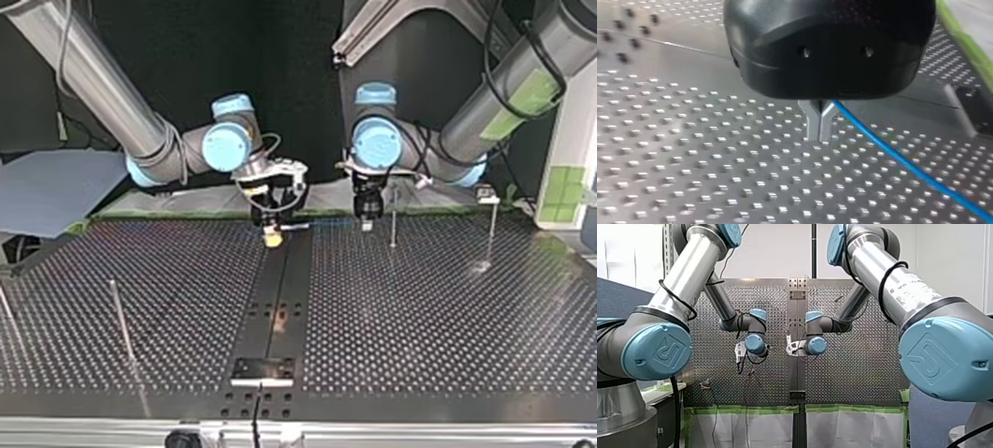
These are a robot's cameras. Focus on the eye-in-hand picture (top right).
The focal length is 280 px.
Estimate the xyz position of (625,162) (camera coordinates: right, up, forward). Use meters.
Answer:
(-0.136, -0.033, 0.224)

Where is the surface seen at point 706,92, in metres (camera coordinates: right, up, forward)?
(-0.096, 0.030, 0.298)

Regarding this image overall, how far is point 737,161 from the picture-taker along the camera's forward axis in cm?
25.1

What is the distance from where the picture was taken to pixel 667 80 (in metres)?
0.296

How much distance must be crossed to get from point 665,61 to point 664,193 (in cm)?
16.5

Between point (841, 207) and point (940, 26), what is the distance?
0.510 meters

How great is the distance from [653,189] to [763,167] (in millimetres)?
86

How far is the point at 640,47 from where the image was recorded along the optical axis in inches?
12.63

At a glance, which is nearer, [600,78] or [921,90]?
[600,78]

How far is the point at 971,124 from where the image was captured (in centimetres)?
36.6

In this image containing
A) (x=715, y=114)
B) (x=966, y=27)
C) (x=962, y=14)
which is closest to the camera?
(x=715, y=114)

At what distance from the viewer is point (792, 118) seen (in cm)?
30.4

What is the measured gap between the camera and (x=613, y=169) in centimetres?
21.8

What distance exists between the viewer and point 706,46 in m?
0.353

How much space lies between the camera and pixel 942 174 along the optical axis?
0.991ft

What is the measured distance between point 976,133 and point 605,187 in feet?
1.297

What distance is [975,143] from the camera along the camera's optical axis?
1.134 ft

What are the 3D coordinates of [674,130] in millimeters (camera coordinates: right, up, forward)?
(-111, -8, 256)

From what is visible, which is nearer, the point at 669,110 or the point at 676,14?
the point at 669,110

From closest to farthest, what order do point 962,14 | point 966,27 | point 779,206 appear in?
point 779,206
point 966,27
point 962,14

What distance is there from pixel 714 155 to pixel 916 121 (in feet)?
0.796

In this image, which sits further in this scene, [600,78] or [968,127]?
[968,127]

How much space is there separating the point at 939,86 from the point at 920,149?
154 millimetres
